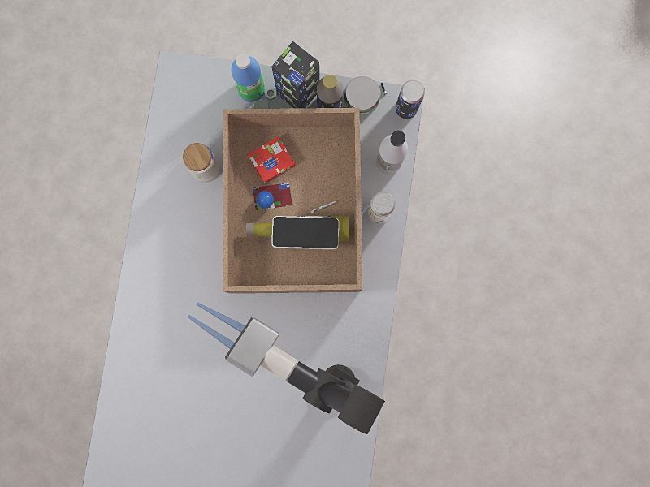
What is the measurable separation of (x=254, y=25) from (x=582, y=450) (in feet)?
6.146

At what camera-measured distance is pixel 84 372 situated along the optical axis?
103.73 inches

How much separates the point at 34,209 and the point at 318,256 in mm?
1370

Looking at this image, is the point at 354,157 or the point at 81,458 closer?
the point at 354,157

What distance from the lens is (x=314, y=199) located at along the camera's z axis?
1.789 m

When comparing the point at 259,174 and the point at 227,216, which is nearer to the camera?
the point at 227,216

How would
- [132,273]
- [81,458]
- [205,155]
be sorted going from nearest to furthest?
[205,155], [132,273], [81,458]

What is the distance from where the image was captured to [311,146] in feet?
5.915

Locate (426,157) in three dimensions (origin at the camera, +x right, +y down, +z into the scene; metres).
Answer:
(0.357, -0.302, 2.716)

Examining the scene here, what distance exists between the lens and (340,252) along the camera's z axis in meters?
1.776

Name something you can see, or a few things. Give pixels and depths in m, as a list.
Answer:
- card (278,195): 1.789 m
- bottle (392,152): 1.633 m

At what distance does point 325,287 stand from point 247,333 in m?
0.252

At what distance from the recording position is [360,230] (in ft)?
5.458

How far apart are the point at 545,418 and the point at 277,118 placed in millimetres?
1512

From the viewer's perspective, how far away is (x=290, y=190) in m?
1.791

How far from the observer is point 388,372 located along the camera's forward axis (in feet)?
8.647

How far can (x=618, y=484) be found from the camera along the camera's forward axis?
259.6 cm

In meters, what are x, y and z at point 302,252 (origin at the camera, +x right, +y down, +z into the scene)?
(-0.052, 0.022, 1.776)
